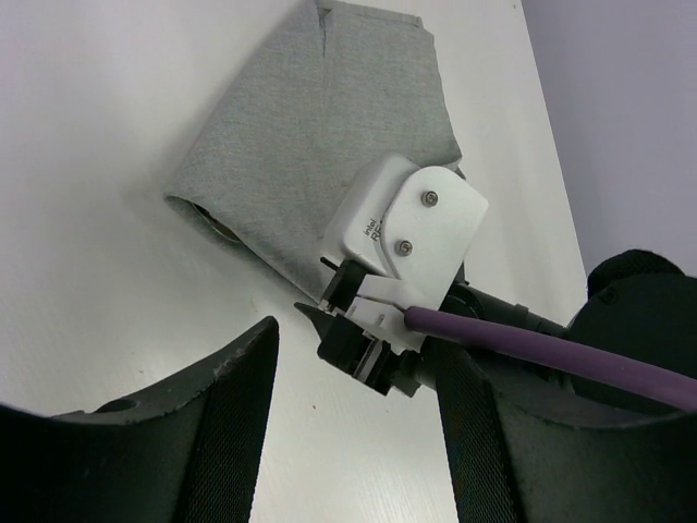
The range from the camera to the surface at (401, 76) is 17.4 inches.
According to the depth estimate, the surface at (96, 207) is 10.0 inches from the camera.
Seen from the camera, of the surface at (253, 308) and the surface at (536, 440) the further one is the surface at (253, 308).
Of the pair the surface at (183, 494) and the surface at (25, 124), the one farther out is the surface at (25, 124).
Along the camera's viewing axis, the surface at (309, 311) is 10.7 inches out.
